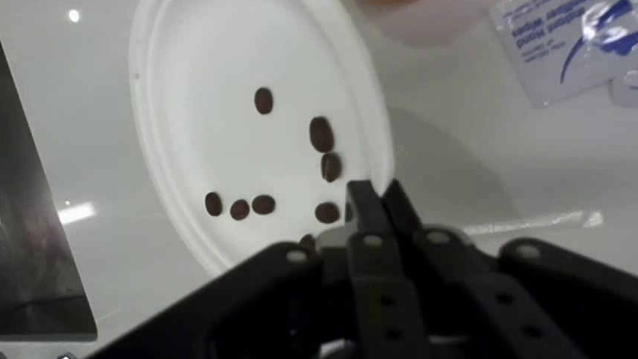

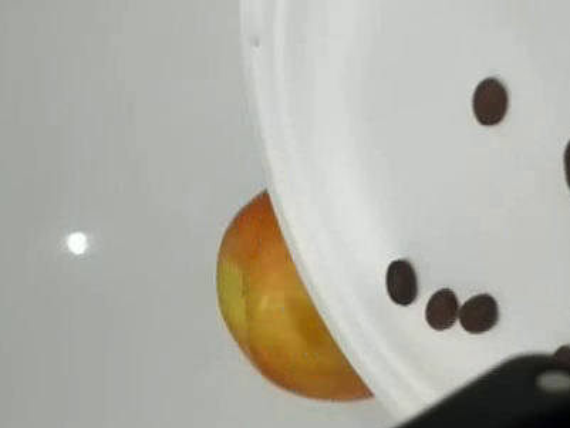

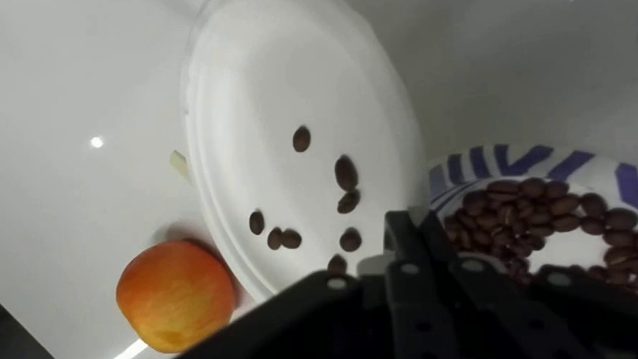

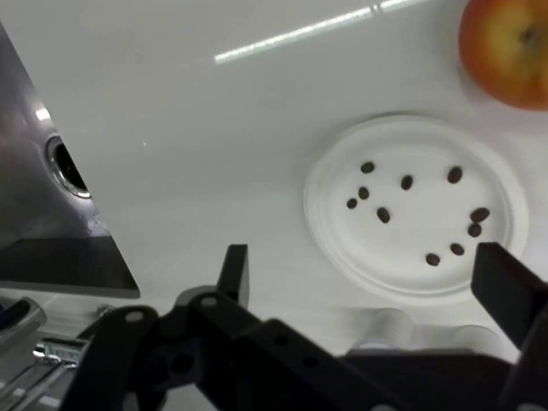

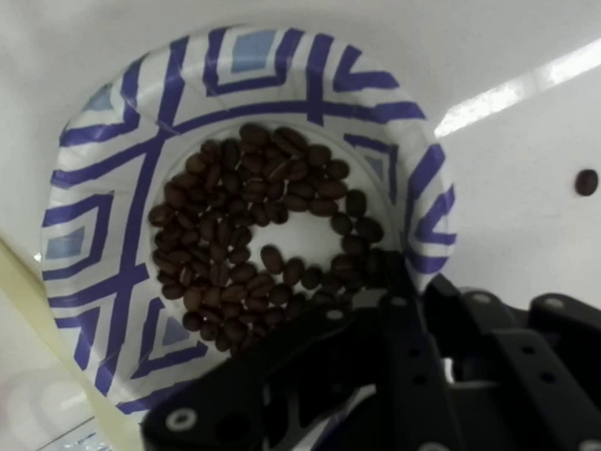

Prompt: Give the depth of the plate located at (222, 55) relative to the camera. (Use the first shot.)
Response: 20.6 cm

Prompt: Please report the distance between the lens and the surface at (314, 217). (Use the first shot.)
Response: 20.8 cm

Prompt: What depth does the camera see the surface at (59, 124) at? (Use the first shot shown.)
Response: 48.5 cm

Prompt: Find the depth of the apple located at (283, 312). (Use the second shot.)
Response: 32.1 cm

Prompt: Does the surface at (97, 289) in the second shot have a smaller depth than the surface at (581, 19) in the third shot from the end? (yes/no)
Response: no

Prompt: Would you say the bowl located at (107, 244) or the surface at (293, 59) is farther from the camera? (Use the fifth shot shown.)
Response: the bowl located at (107, 244)

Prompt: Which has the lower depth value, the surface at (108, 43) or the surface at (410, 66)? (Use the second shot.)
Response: the surface at (410, 66)

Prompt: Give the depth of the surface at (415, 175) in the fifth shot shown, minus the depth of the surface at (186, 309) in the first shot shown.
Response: 3.9 cm

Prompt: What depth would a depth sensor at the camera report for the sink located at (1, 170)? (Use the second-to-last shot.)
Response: 84.3 cm

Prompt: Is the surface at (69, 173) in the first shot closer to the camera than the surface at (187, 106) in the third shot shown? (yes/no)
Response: no

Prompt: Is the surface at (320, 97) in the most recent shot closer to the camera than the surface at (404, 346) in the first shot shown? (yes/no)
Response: no

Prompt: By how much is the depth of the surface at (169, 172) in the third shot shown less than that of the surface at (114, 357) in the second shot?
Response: 17.1 cm

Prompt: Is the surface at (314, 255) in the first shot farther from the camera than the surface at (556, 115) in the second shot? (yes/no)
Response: no

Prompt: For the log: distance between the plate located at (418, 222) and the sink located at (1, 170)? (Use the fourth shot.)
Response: 84.5 cm

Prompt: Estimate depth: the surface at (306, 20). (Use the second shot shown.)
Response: 22.8 cm

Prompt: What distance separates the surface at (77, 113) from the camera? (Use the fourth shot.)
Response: 41.2 cm

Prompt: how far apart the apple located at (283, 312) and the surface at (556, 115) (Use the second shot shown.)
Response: 14.6 cm

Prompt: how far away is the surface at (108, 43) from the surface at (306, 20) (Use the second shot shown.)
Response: 28.0 cm

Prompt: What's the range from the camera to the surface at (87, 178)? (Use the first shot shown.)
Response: 48.1 cm

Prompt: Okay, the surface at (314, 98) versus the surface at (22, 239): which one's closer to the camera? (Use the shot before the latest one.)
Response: the surface at (314, 98)

